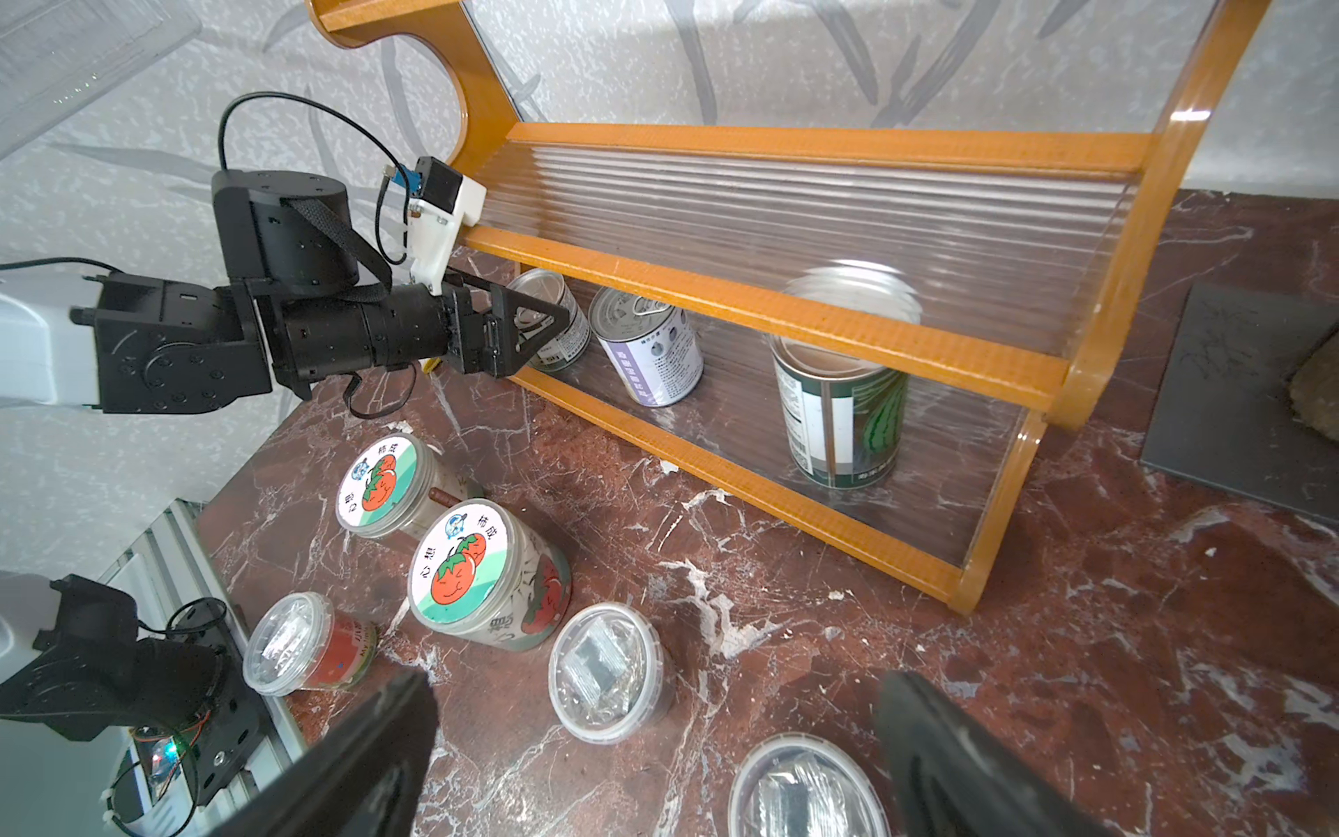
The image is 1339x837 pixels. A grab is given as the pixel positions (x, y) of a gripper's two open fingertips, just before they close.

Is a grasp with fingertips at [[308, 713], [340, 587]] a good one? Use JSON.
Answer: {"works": true}

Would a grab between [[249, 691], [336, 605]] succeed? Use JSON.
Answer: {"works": false, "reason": "finger_hits_object"}

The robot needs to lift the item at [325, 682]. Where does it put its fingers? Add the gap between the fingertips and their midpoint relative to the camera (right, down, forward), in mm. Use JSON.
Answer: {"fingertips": [[285, 713], [341, 587]], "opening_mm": 90, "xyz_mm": [-279, 172, 386]}

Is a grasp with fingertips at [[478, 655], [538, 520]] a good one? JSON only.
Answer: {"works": true}

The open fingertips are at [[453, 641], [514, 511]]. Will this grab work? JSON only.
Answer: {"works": true}

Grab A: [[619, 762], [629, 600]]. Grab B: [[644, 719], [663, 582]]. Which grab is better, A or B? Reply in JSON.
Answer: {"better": "A", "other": "finger_hits_object"}

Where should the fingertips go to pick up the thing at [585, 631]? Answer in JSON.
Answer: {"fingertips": [[600, 763], [642, 598]]}

